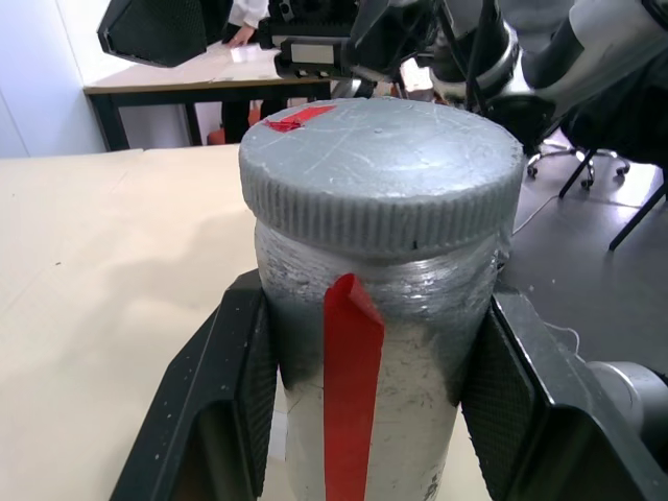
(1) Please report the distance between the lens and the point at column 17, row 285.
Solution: around 15.2 in
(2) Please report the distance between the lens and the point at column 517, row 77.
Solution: around 13.3 in
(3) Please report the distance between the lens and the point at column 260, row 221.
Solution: around 2.7 in
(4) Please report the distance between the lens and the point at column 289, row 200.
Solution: around 2.3 in
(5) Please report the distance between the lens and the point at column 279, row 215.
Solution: around 2.4 in
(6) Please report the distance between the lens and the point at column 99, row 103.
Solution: around 42.9 in
